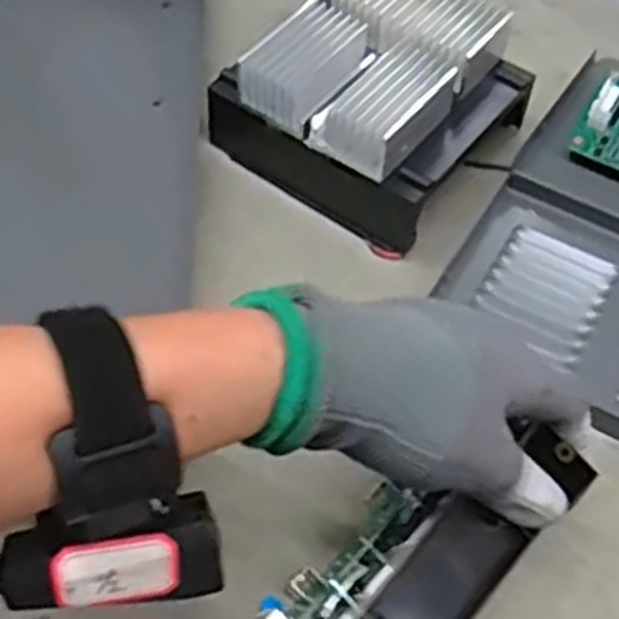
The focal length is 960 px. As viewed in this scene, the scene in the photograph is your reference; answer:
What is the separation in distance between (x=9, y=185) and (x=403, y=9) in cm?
23.2

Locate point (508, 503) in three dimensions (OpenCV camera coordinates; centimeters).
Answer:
(7.4, 7.2, 35.0)

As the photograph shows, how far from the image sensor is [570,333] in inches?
18.67

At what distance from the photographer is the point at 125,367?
277 mm

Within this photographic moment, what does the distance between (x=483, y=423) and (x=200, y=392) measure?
0.10 m

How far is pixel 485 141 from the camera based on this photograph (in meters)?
0.56

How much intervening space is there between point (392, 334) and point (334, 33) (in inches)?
9.85

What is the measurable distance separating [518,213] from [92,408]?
0.32 meters

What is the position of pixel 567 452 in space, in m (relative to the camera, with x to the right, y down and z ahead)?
(0.102, 0.057, 0.374)

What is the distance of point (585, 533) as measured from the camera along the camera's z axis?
41.9 cm

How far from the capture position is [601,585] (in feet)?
1.32

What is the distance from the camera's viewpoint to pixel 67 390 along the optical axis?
0.27m

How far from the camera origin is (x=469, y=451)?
31.8 cm

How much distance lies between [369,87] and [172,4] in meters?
0.16

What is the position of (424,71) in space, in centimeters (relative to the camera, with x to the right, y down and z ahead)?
(5.9, -12.0, 48.9)

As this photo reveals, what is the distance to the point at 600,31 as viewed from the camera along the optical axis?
611 millimetres

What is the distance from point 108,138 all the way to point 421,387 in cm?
30.2

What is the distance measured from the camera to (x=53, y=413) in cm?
26.2
